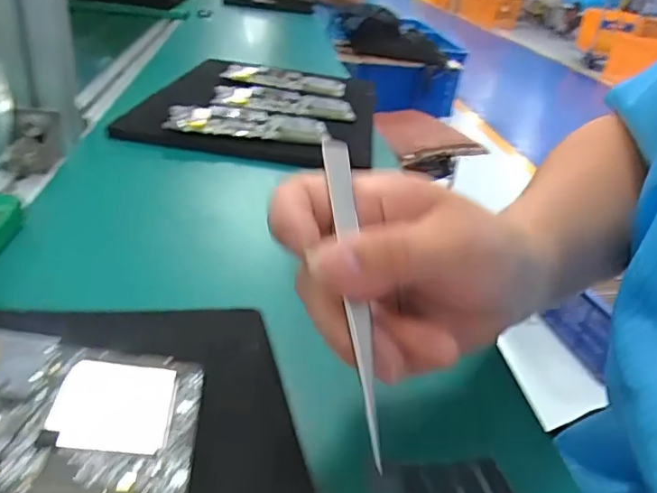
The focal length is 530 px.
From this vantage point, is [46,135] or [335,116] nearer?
[46,135]

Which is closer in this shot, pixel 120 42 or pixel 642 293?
pixel 642 293

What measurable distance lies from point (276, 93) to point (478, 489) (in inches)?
19.79

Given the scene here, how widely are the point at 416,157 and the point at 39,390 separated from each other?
1.084 meters

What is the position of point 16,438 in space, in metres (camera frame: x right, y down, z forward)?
(-0.110, 0.068, 0.187)

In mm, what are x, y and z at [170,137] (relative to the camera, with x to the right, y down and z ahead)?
(-141, -97, 474)

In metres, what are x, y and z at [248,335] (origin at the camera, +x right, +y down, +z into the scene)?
(-0.041, 0.046, 0.273)

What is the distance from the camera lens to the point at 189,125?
1.581 feet

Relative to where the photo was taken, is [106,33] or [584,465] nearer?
[584,465]

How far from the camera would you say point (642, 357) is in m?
0.233

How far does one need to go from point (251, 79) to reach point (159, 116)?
7.42 inches

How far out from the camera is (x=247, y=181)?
0.480 metres

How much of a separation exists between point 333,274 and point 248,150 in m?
0.327

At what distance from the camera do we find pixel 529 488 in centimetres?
22.8

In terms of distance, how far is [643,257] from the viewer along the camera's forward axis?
0.246 meters

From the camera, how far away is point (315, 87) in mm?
663

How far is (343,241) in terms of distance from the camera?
0.186m

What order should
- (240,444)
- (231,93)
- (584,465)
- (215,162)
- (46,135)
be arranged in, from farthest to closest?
(231,93) → (215,162) → (46,135) → (584,465) → (240,444)

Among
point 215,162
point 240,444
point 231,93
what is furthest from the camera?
point 231,93

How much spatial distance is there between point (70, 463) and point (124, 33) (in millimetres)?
1014

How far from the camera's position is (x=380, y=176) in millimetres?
215

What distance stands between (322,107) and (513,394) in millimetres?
407

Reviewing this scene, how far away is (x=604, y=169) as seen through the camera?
1.003 ft
